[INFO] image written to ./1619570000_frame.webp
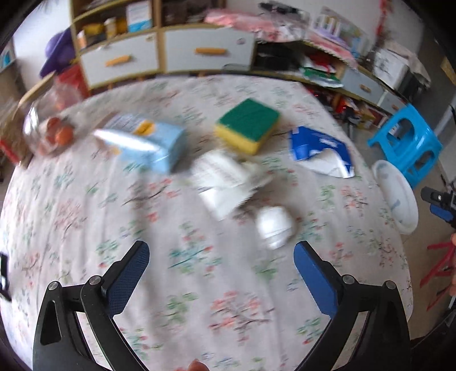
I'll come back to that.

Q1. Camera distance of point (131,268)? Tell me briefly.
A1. Approximately 8.2 centimeters.

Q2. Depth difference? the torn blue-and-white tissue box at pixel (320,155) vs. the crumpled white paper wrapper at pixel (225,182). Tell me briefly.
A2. Around 6.7 centimeters deeper.

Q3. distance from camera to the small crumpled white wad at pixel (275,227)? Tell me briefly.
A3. Approximately 15.9 centimeters.

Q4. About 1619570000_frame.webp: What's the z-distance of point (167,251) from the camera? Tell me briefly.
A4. Around 15.3 centimeters.

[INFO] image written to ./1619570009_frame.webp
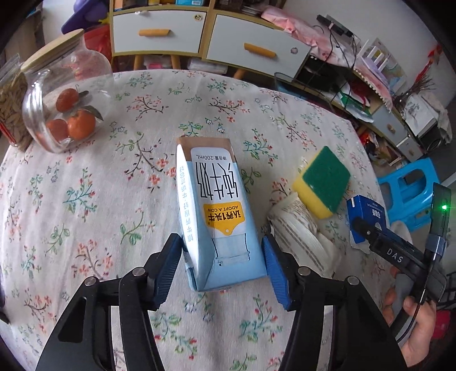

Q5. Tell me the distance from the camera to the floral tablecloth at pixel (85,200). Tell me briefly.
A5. I'd estimate 13.4 centimeters.

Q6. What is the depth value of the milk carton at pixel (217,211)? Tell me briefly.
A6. I'd estimate 10.8 centimeters.

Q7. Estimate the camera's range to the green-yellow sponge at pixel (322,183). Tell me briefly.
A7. It's 18.0 centimeters away.

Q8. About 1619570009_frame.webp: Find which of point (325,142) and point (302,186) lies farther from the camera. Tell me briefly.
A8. It's point (325,142).

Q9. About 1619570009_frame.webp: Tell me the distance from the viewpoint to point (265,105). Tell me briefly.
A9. Approximately 25.5 centimeters.

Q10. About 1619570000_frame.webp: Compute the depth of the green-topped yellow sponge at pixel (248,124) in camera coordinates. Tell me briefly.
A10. Approximately 21.1 centimeters.

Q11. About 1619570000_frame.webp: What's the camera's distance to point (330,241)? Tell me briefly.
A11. It's about 17.0 centimeters away.

